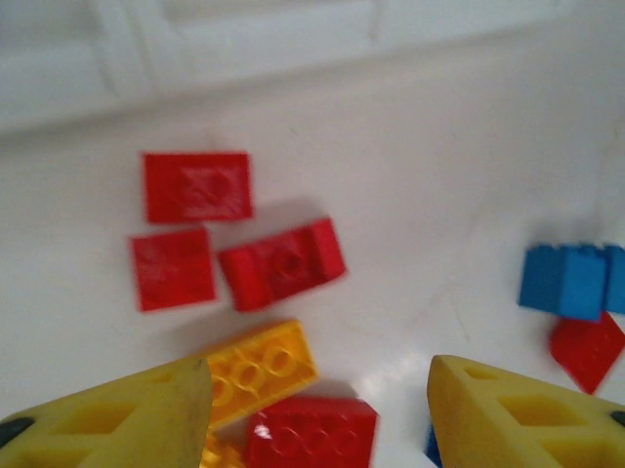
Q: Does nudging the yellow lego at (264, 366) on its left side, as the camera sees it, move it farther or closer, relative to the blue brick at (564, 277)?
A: Closer.
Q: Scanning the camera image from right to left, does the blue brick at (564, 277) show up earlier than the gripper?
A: Yes.
